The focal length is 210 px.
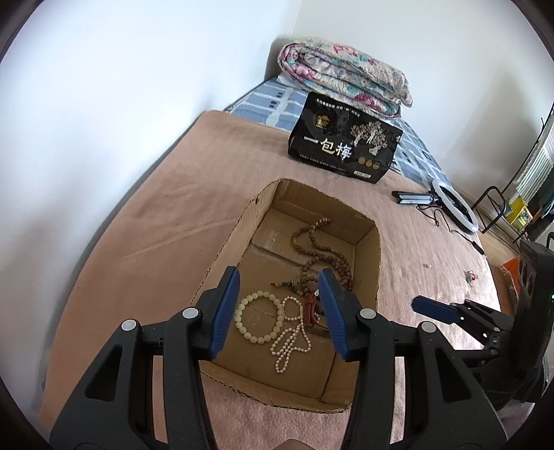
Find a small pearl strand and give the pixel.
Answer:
(291,335)

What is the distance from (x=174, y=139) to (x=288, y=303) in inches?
15.23

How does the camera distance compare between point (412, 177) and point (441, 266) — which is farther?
point (412, 177)

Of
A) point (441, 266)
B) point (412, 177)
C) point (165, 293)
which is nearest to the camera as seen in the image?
point (165, 293)

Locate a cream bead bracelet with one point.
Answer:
[258, 317]

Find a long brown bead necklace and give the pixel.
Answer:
(319, 249)

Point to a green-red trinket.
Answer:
(471,276)

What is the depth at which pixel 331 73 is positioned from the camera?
856 millimetres

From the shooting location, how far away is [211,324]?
0.234ft

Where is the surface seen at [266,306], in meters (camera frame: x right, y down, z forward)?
(-0.013, 0.103, 0.235)

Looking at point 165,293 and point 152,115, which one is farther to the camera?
point 152,115

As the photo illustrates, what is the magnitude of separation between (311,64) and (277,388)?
1.151m

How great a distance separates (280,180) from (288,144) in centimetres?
21.8

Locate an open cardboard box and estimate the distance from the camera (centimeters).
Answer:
(366,249), 28.9 centimeters

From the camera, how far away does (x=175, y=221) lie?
0.278m

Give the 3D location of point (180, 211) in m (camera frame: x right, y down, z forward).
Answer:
(-0.143, -0.011, 0.291)

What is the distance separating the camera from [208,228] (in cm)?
28.7

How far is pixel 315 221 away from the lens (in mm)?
325

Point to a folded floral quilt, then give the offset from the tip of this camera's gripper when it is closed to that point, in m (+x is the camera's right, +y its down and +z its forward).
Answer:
(346, 76), offset (0.343, -0.748, 0.726)

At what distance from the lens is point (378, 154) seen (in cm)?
42.9

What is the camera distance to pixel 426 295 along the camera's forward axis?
30.4 cm

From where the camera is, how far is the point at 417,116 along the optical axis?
4.142ft

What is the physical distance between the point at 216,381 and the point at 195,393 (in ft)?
0.602
